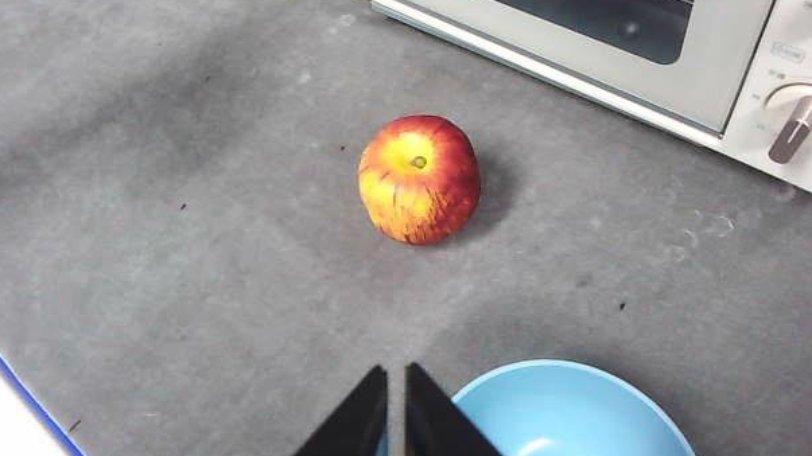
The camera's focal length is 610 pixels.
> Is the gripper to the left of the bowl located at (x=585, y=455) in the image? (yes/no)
yes
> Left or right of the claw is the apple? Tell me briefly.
I'm going with right.
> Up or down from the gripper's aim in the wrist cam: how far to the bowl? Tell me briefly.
139 millimeters down.
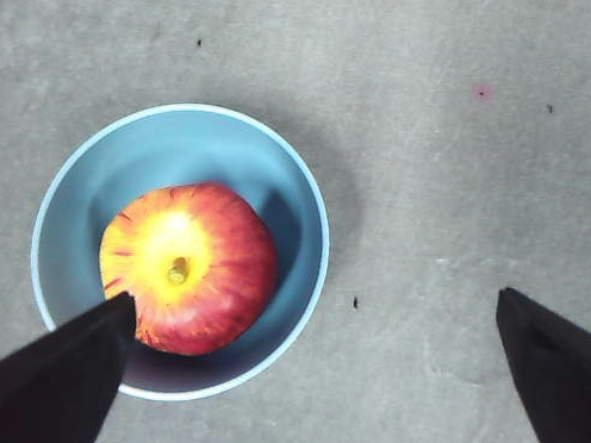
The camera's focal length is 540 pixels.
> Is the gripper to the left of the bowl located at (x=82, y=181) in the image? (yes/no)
no
